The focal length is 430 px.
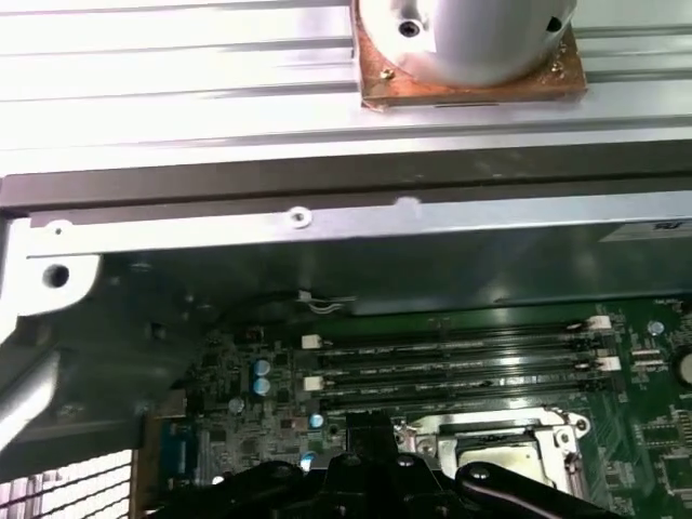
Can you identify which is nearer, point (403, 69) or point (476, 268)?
point (476, 268)

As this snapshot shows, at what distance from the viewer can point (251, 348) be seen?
228 millimetres

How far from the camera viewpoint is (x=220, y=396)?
22.1 cm

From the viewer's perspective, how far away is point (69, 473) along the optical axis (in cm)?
13.8

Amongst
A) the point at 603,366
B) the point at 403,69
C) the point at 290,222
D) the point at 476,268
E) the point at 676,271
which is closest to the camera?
the point at 290,222

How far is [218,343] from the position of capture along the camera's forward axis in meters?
0.23

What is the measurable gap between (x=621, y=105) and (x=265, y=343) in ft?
0.95

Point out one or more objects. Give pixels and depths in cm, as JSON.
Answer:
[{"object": "cpu cover", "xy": [487, 423], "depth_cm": 21.5}]

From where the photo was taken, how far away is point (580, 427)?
0.713 ft

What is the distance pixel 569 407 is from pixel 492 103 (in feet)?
0.66

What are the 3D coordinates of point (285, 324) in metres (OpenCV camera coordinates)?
(-0.031, 0.033, 0.232)

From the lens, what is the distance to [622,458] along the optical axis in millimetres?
213

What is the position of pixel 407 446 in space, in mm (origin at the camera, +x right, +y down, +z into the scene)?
(31, 90, 212)

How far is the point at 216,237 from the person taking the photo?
0.09 metres

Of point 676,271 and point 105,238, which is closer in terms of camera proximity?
point 105,238

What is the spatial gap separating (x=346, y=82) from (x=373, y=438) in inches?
9.82

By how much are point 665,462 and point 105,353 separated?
258 mm

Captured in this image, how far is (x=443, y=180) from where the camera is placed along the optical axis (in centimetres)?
9.0
